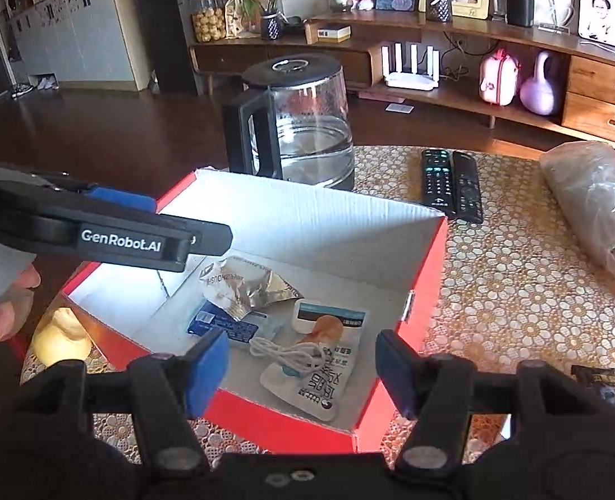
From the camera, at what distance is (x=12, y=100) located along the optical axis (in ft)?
12.111

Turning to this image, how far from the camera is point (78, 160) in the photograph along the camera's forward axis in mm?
2061

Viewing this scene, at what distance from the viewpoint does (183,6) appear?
2.067 meters

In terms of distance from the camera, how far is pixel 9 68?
3758 millimetres

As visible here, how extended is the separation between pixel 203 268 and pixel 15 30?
497.3 centimetres

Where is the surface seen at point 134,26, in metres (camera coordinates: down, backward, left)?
(-1.577, -2.484, 1.223)

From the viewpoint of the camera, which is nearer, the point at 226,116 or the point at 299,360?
the point at 299,360

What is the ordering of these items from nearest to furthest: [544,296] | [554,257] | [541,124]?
[544,296] → [554,257] → [541,124]

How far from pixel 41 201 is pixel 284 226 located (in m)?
0.323

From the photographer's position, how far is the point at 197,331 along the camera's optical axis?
1.336 feet

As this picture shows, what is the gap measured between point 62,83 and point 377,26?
130.70 inches

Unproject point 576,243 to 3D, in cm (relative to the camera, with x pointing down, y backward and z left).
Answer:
(-0.6, -44.8, -33.8)

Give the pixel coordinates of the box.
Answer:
(403,284)

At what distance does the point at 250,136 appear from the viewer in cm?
45.3

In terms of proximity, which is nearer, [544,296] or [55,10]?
[544,296]

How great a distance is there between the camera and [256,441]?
1.000ft

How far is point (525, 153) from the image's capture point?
4.878ft

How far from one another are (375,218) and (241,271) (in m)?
0.141
